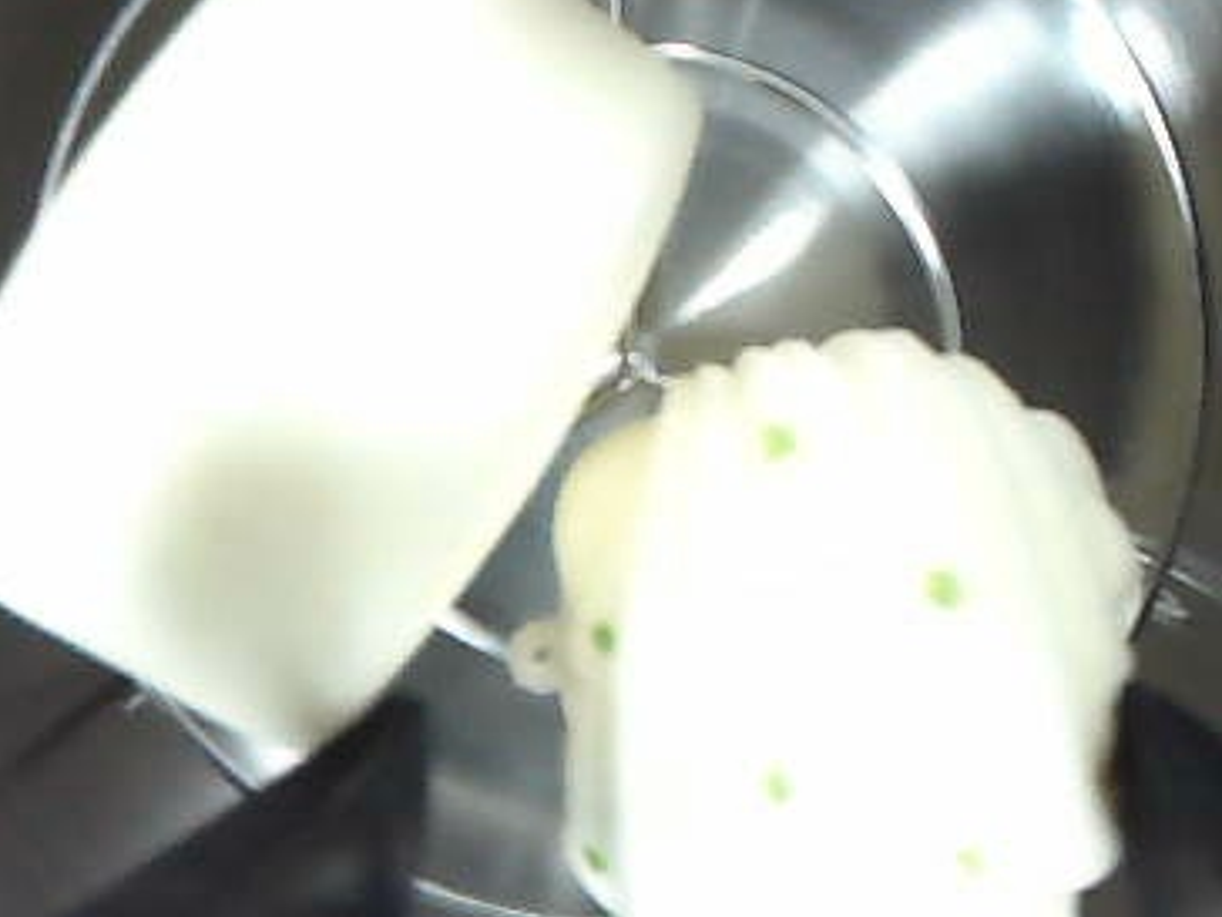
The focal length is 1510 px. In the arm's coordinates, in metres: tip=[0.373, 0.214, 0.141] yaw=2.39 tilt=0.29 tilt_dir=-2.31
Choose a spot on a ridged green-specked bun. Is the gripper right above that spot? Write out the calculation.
Ridged green-specked bun: pixel (844, 683)
Going straight down, the gripper lands at: (781, 742)
Offset right in the picture ≈ 0.005 m
Offset up in the picture ≈ 0.010 m
Picture right, in the arm's axes = (cos(yaw), sin(yaw)) = (cos(2.39), sin(2.39)) = (-0.731, 0.683)
Picture up, in the arm's axes = (-sin(yaw), cos(yaw)) = (-0.683, -0.731)
Move = offset right · picture right + offset up · picture up = 0.005 · (-0.731, 0.683) + 0.010 · (-0.683, -0.731) = (-0.010, -0.004) m
Target = tip + move = (0.373, 0.214) + (-0.010, -0.004) = (0.363, 0.210) m
Length of the move = √((-0.010)² + (-0.004)²) = 0.011 m
Lined up (within 0.02 m)? 0.011 < 0.02, so yes
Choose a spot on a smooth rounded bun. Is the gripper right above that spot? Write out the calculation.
Smooth rounded bun: pixel (307, 418)
Going straight down, the gripper lands at: (781, 742)
Offset right in the picture ≈ -0.032 m
Offset up in the picture ≈ 0.029 m
Picture right, in the arm's axes = (cos(yaw), sin(yaw)) = (cos(2.39), sin(2.39)) = (-0.731, 0.683)
Picture up, in the arm's axes = (-sin(yaw), cos(yaw)) = (-0.683, -0.731)
Move = offset right · picture right + offset up · picture up = -0.032 · (-0.731, 0.683) + 0.029 · (-0.683, -0.731) = (0.004, -0.043) m
Target = tip + move = (0.373, 0.214) + (0.004, -0.043) = (0.377, 0.171) m
Length of the move = √(0.004² + (-0.043)²) = 0.043 m
Lined up (within 0.02 m)? 0.043 ≥ 0.02, so no
